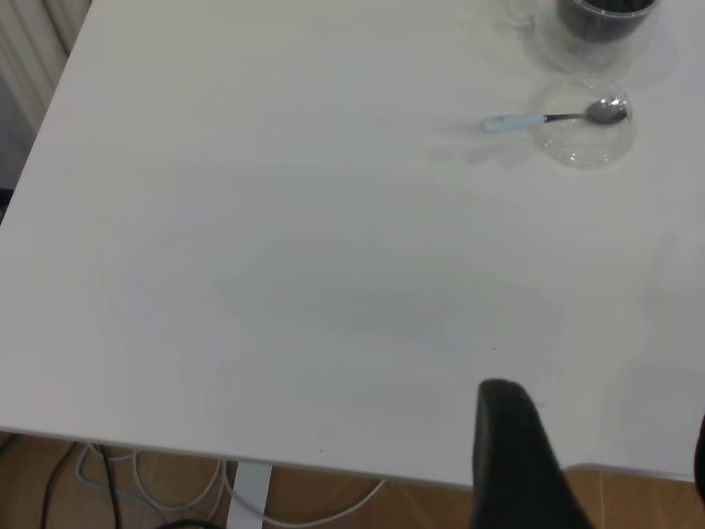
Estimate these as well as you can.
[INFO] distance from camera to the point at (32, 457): 137.4 cm
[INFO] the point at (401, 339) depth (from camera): 49.1 cm
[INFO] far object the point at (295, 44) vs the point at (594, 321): The point at (295, 44)
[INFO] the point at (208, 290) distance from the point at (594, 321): 28.6 cm
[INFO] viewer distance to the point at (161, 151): 55.6 cm
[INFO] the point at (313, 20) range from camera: 61.8 cm
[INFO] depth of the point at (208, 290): 50.5 cm
